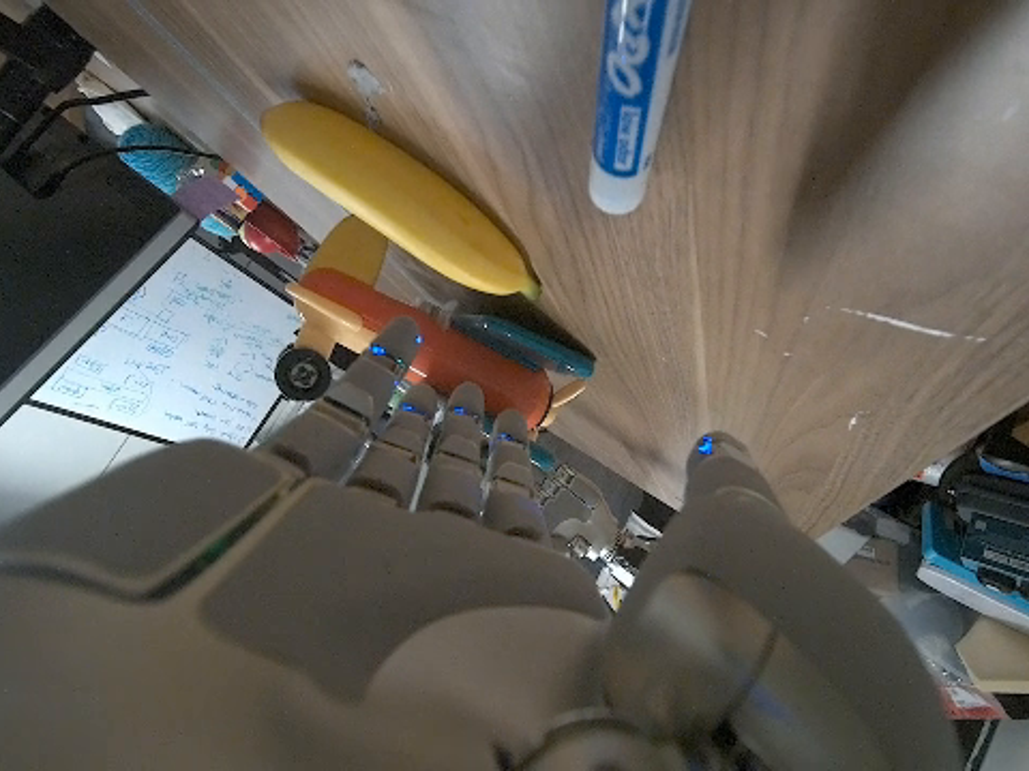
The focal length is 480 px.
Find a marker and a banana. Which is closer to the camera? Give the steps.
Marker: pixel (627, 168), depth ≈ 12.9 cm
Banana: pixel (361, 170), depth ≈ 23.8 cm
Compare the depths: 12.9 < 23.8
Answer: marker
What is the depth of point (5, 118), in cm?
46.5
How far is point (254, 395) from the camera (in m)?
2.21
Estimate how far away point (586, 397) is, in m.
0.54
